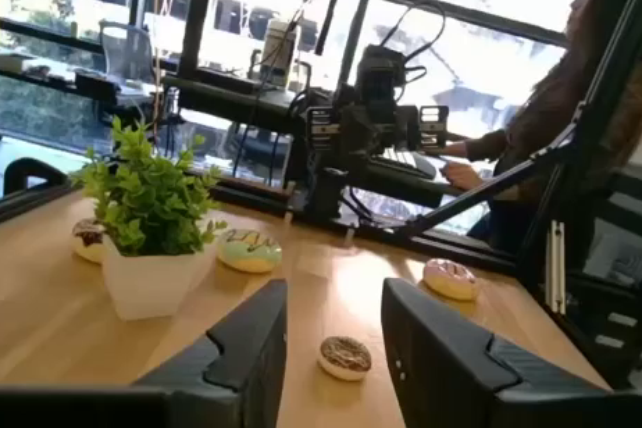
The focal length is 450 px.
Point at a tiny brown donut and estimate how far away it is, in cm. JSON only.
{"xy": [343, 355], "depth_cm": 42.4}
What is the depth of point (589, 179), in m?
0.881
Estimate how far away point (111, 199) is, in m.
0.390
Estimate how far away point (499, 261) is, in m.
0.786
